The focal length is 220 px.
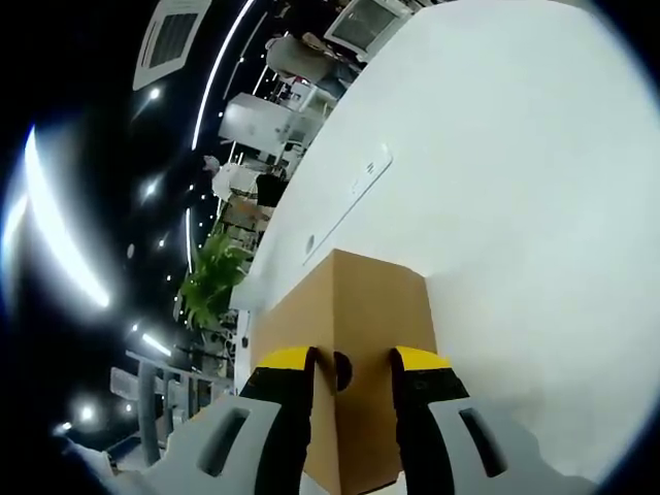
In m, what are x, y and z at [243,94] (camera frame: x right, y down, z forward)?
(-2.646, -4.127, 4.146)

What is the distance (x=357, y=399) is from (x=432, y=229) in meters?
0.154

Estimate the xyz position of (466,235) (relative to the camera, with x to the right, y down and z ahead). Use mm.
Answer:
(97, -12, 153)

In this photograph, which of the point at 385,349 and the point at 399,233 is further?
the point at 399,233

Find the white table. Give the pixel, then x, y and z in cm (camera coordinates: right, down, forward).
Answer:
(516, 186), at (12.7, -4.8, 11.9)

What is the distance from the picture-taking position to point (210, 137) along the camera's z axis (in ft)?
13.632

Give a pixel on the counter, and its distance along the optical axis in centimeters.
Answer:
[516, 156], 11.9 centimeters

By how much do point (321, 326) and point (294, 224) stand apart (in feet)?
1.822

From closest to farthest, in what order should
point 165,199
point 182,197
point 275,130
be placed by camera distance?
1. point 165,199
2. point 182,197
3. point 275,130

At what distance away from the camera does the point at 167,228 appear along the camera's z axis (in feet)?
12.912

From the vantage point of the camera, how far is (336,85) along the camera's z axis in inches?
74.48

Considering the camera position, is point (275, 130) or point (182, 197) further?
point (275, 130)

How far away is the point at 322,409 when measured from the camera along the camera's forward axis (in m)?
0.089

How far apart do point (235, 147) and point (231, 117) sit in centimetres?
98.8

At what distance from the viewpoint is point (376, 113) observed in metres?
0.361

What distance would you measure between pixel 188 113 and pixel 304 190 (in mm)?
4800

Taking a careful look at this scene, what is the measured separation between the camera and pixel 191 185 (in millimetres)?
4277

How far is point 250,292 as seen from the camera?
0.738 meters

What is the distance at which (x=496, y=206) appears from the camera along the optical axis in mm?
133
